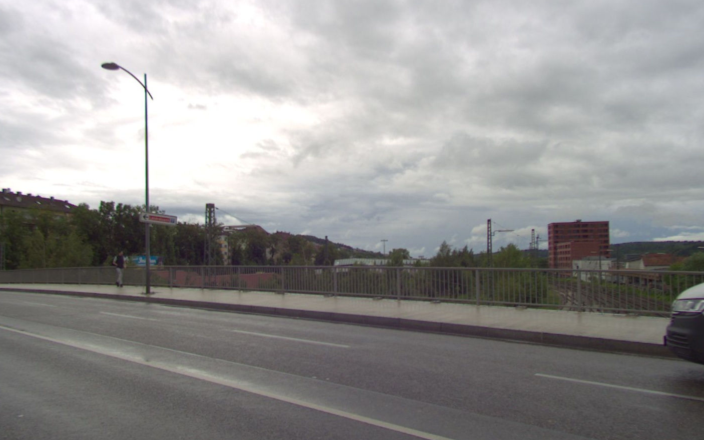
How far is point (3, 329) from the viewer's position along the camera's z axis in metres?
9.94

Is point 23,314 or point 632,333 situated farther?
point 23,314

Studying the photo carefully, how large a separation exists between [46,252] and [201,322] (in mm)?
48343

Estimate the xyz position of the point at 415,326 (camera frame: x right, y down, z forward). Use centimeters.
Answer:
(137, 226, 1085)

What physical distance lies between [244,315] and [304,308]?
64.2 inches

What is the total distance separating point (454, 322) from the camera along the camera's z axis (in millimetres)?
10394

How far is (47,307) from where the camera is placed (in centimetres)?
1526

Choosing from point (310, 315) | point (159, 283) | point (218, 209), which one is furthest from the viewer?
point (218, 209)

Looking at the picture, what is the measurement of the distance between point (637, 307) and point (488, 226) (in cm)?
5082

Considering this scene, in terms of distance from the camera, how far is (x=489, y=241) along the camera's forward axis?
60766 mm

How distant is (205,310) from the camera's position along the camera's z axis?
15.4m

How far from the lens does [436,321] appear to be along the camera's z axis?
10.6 metres

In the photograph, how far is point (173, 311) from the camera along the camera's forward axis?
14229 millimetres

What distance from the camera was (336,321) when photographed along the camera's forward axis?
40.0 feet

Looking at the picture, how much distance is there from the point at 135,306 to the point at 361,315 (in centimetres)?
872

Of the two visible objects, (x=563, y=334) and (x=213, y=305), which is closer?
(x=563, y=334)

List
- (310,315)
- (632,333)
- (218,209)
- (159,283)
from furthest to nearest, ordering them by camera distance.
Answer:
(218,209), (159,283), (310,315), (632,333)

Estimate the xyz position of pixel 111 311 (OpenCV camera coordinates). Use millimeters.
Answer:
(-7124, 2624, 14186)

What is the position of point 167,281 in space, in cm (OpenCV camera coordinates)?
(-852, 274, 2228)

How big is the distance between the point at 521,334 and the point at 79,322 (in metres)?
9.60

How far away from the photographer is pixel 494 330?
985 cm

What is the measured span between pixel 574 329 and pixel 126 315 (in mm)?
10614

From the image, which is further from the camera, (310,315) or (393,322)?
(310,315)
